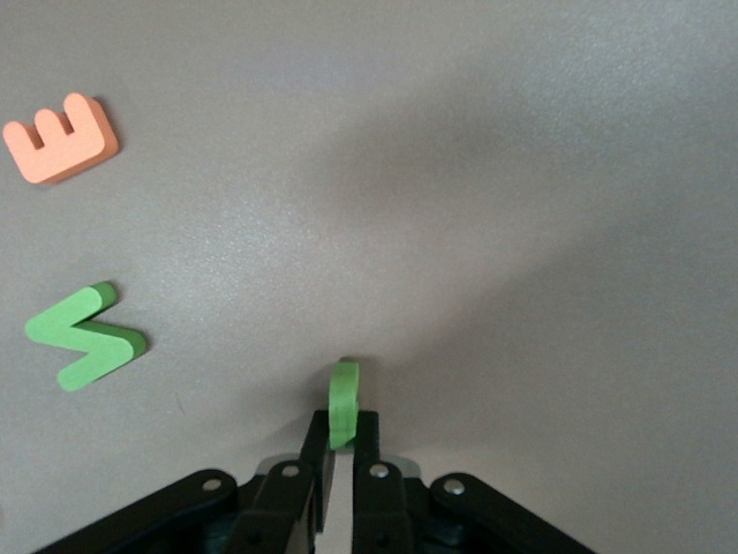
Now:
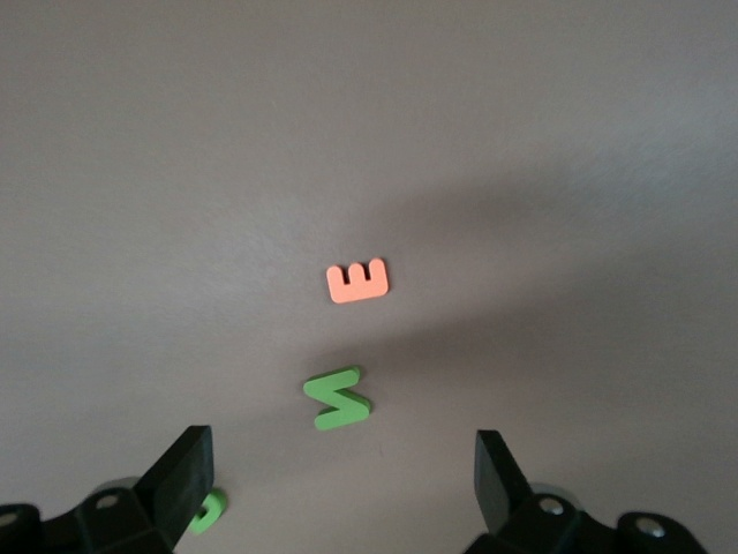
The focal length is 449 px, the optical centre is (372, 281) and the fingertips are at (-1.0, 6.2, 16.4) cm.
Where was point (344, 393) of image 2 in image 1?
[90, 326]
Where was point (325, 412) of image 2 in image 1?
[69, 362]
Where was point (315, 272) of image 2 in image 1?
out of view
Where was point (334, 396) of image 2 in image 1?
[75, 334]
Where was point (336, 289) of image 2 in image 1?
[25, 159]
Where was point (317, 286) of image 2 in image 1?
[3, 164]
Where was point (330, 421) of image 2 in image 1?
[80, 375]
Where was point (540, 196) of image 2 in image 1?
out of view
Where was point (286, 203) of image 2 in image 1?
out of view
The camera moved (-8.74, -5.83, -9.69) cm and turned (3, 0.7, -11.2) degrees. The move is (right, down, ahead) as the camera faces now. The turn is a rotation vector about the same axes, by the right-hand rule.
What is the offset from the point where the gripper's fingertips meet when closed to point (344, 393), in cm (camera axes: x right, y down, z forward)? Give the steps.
Match in image 1: (90, 326)
Lens distortion: small
With the camera's turn undone = (90, 326) rotated by (-3, -0.7, 11.2) degrees = (76, 293)
Shift in x = 76 − 344 = -268 px
Pixels from centre = 76 − 372 = -296 px
Depth = (focal length × move right − pixels from centre × move ahead) / shift = (449 × (-8.74) − (-296) × (-9.69)) / (-268) = (-3924.26 − 2868.24) / (-268) = -6792.5 / (-268) = 25.3 cm
Right of the camera = (x − centre x) × depth / focal length = (344 − 372) × 25.3 / 449 = -1.6 cm
Down from the camera = (y − centre y) × depth / focal length = (393 − 281) × 25.3 / 449 = 6.3 cm
From the fingertips = (right, down, depth) − fingertips = (-1.6, 6.3, 25.3) − (-1.0, 6.2, 16.4) = (-0.6, 0.1, 8.9) cm
Is that point where the fingertips would close? no
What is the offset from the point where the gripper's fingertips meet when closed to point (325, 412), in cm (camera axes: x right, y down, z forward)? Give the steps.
Match in image 1: (69, 362)
Lens distortion: small
With the camera's turn undone = (69, 362) rotated by (-3, -0.7, 11.2) degrees = (46, 325)
Shift in x = 46 − 325 = -279 px
Pixels from centre = 46 − 372 = -326 px
Depth = (focal length × move right − pixels from centre × move ahead) / shift = (449 × (-8.74) − (-326) × (-9.69)) / (-279) = (-3924.26 − 3158.94) / (-279) = -7083.2 / (-279) = 25.4 cm
Right of the camera = (x − centre x) × depth / focal length = (325 − 372) × 25.4 / 449 = -2.7 cm
Down from the camera = (y − centre y) × depth / focal length = (412 − 281) × 25.4 / 449 = 7.4 cm
From the fingertips = (right, down, depth) − fingertips = (-2.7, 7.4, 25.4) − (-1.0, 6.2, 16.4) = (-1.7, 1.2, 9.0) cm
Is that point where the fingertips would close? no
